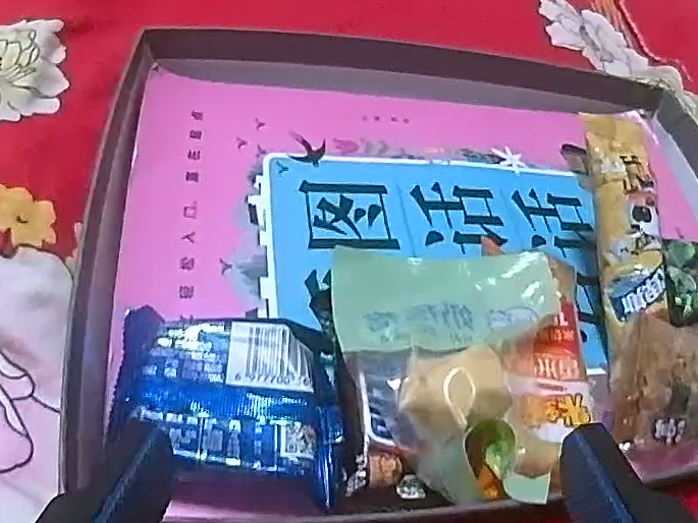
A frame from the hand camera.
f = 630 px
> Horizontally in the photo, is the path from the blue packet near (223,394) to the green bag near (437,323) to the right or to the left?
Right
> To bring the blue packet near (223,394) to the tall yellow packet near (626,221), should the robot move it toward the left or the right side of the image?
Right
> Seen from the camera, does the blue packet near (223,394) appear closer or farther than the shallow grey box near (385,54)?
Closer
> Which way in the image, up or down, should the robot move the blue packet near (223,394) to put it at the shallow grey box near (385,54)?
Up
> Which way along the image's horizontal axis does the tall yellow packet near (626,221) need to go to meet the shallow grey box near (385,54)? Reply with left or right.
Left
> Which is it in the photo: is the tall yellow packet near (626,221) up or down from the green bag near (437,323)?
Up
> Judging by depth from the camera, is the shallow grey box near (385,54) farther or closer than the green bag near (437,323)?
Farther
